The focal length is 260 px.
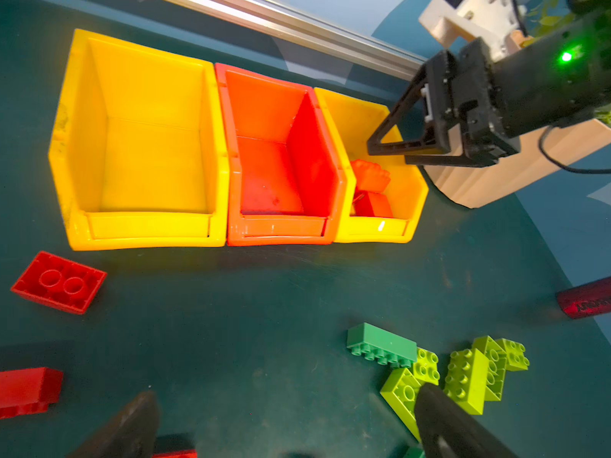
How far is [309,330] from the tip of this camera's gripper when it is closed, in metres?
0.169

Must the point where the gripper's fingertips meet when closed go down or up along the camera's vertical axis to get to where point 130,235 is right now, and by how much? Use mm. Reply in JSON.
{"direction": "up", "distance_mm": 49}

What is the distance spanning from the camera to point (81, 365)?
0.171 metres

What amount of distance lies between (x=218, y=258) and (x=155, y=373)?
0.342 feet

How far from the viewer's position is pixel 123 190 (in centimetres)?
24.0

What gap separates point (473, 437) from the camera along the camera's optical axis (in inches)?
2.65

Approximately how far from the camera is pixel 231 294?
0.788ft

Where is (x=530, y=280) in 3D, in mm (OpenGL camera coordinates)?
(380, -83, -465)

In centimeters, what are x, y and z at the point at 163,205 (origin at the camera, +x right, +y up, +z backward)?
(-14.5, 2.2, -25.0)

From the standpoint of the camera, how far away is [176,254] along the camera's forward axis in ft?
0.771

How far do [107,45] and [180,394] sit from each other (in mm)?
296

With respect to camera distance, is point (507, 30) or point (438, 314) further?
point (438, 314)

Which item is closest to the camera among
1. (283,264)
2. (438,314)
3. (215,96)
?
(215,96)

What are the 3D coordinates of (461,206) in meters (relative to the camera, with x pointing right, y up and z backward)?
(0.275, 0.037, -0.482)

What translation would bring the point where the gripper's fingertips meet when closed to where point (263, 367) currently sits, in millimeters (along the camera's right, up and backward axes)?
(-30, -62, -130)

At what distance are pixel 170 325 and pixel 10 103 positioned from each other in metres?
0.263

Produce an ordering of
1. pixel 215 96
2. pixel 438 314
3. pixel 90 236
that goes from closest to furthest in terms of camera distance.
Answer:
pixel 90 236 < pixel 215 96 < pixel 438 314

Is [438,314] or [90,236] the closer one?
[90,236]

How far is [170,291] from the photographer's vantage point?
0.716 feet

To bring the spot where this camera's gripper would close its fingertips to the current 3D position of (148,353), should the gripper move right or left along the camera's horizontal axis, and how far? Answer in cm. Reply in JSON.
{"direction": "left", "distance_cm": 11.7}

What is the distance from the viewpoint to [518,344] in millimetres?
345

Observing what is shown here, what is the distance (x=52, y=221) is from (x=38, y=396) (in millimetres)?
133

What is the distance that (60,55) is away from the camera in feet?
0.925

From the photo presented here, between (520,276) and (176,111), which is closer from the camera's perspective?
(176,111)

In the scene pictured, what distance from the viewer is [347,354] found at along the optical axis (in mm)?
263

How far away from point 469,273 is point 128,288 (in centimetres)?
44.5

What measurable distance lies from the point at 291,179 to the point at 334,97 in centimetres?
11.3
